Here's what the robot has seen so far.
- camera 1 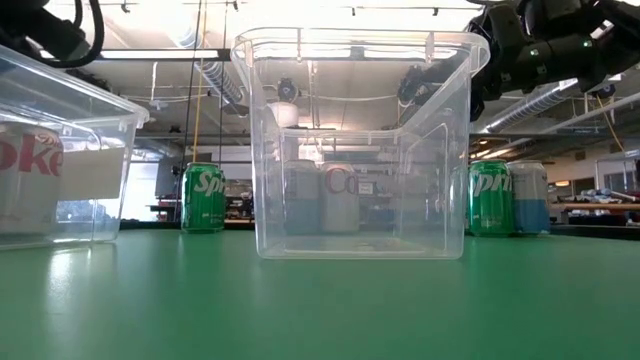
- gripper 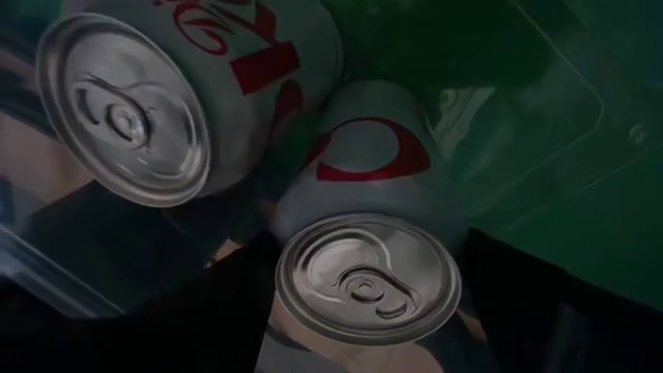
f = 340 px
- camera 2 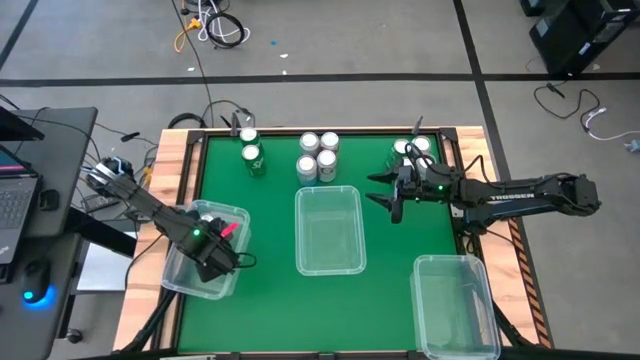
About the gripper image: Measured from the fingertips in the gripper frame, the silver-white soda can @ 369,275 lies 0.0 cm right, 0.1 cm down and 1.4 cm back.
